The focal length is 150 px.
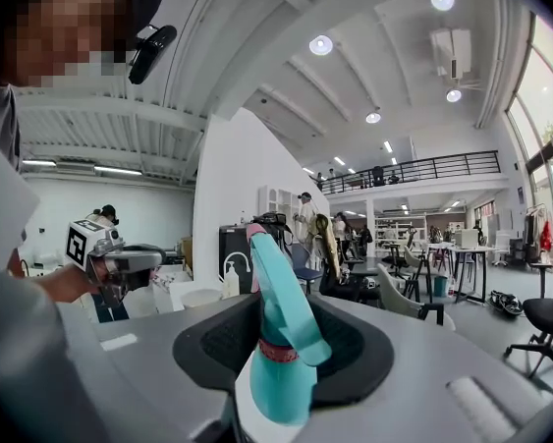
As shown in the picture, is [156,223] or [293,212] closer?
[293,212]

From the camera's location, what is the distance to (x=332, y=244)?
53.67 inches

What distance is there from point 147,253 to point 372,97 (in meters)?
7.060

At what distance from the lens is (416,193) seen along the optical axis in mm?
3947

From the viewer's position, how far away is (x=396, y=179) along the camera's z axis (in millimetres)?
4838

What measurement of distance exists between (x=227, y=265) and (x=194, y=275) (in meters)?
0.363

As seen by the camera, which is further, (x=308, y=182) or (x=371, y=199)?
(x=371, y=199)

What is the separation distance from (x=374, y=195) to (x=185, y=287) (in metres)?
6.379

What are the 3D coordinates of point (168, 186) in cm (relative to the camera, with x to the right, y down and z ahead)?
(-319.4, -103.6, 381.4)

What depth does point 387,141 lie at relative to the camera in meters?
5.578

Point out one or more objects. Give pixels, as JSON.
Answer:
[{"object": "bottle", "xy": [278, 379]}]

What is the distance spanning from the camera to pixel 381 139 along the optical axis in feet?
17.518

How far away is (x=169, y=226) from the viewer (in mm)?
3947

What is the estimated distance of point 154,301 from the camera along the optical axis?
1.272 metres

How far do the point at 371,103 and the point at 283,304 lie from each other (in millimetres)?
7477

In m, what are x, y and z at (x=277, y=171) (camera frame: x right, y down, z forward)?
(0.017, -1.148, 3.301)

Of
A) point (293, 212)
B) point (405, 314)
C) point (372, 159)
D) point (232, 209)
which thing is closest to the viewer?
point (405, 314)

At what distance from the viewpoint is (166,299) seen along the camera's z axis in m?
1.348
